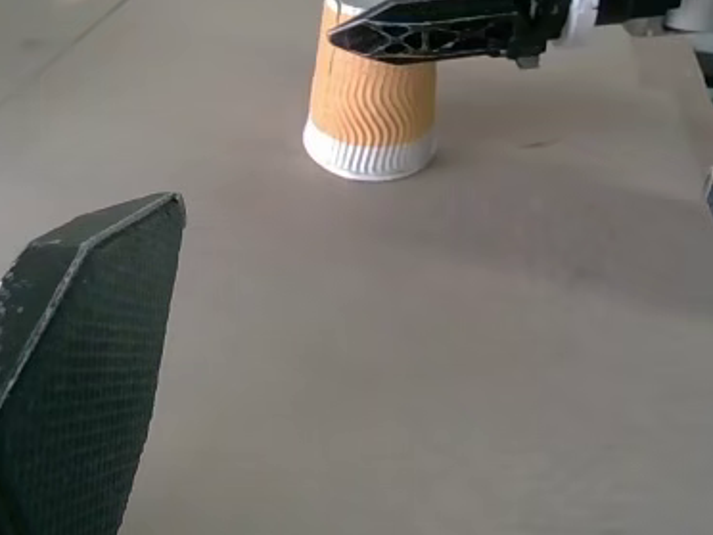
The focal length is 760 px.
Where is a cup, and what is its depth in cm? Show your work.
Pixel: (370, 131)
Endpoints: (315, 75), (436, 75)
Size in the image = 436 - 315 = 121 px
True size ≈ 5.6 cm
Depth = focal length * true size / size in the image = 760 * 5.6 / 121 = 35.2 cm
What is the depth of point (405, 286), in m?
0.31
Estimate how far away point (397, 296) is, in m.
0.30
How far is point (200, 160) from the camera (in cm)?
36.6
